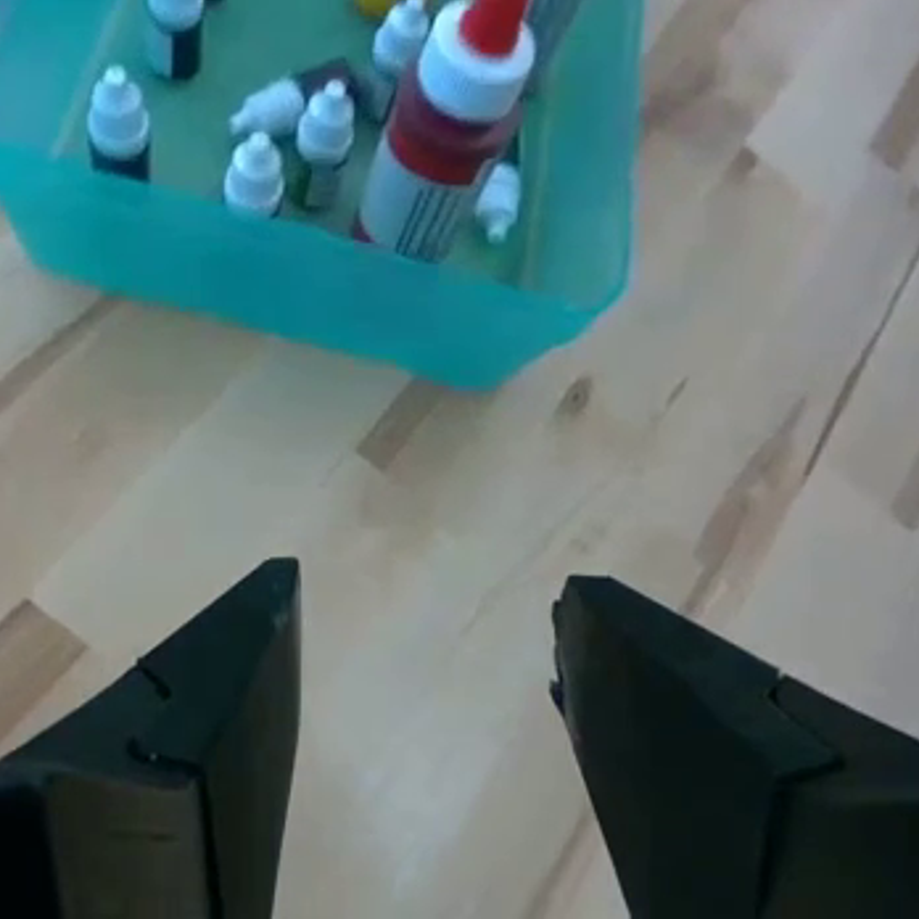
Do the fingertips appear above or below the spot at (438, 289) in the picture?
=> below
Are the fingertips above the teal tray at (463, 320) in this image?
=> no
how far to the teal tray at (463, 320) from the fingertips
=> 14.6cm
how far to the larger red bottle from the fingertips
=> 15.5cm
